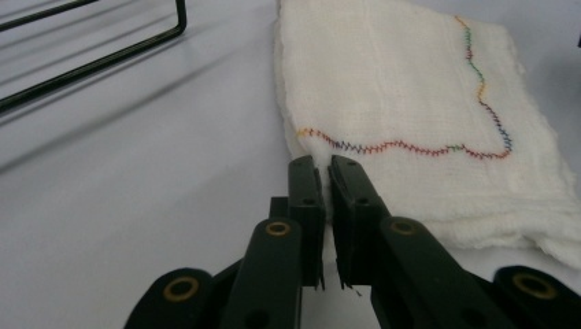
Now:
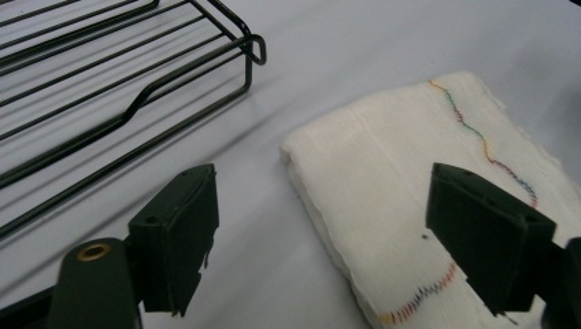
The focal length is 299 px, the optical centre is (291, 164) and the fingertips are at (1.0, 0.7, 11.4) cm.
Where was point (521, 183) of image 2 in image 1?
[502, 132]
